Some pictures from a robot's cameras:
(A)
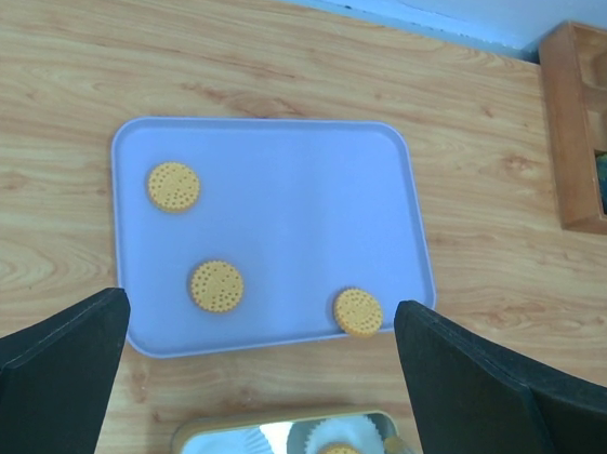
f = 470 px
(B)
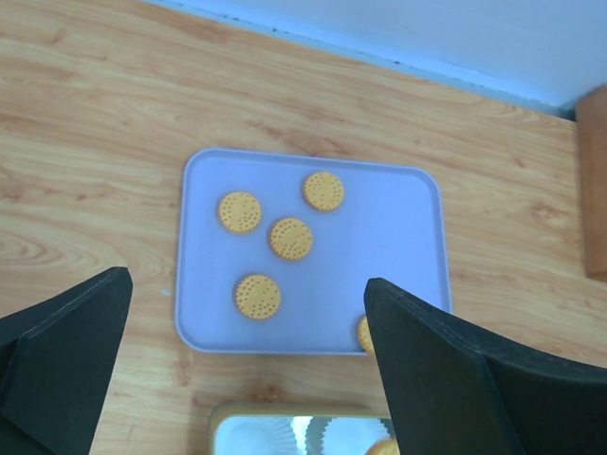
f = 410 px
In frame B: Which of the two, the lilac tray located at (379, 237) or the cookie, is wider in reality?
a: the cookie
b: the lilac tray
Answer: b
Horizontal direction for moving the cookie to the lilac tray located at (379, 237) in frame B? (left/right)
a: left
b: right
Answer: b
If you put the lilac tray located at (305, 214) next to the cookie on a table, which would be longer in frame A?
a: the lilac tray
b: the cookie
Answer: a
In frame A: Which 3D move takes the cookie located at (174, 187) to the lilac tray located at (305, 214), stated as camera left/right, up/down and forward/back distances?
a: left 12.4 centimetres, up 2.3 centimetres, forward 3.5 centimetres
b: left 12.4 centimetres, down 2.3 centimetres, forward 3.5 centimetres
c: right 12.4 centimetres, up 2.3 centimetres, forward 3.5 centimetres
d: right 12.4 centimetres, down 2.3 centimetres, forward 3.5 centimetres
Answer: d
